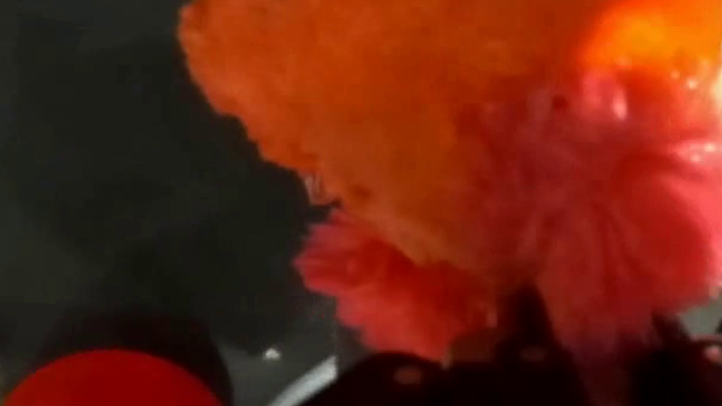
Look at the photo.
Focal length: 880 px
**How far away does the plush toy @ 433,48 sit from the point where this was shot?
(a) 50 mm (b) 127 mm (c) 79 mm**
(b) 127 mm

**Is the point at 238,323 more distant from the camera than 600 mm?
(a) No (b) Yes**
(a) No

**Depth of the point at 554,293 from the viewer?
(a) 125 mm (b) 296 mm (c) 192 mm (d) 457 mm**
(a) 125 mm

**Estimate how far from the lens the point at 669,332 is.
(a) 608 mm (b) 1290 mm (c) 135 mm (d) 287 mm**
(c) 135 mm

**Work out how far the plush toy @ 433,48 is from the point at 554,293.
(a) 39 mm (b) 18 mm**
(a) 39 mm

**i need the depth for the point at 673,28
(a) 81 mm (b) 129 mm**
(b) 129 mm

